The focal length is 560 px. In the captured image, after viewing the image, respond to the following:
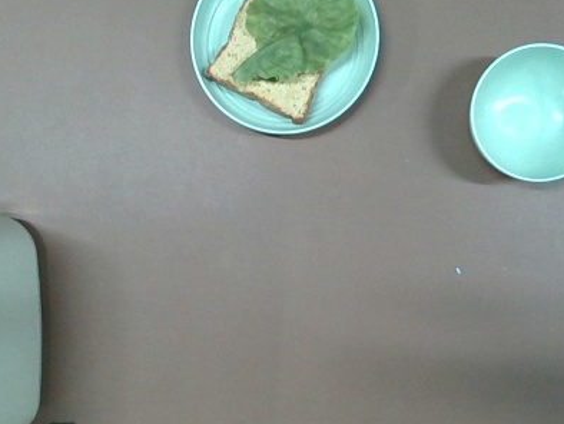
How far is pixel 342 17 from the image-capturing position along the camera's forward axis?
590 mm

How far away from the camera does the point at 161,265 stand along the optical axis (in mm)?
620

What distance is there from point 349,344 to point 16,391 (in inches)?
14.04

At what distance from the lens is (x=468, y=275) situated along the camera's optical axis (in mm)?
604

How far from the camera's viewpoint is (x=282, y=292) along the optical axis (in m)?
0.61

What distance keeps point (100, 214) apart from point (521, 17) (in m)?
0.51

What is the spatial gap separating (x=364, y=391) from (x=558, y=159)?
32.3 centimetres

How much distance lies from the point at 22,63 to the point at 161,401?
1.355ft

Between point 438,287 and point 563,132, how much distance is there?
0.21 m

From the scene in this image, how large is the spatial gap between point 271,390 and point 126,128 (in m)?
0.34

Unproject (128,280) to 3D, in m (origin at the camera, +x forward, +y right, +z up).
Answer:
(0.622, -0.174, -0.077)

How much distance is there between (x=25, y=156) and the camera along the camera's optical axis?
2.062 ft

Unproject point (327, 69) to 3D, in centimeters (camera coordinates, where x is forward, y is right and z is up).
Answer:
(60.6, 4.8, 15.2)

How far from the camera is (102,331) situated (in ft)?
2.04

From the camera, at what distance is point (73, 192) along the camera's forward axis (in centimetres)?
62.6

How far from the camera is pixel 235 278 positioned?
616 mm

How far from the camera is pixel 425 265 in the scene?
60.7 cm

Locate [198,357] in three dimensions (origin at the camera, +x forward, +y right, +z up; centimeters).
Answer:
(61.7, -9.5, -16.4)
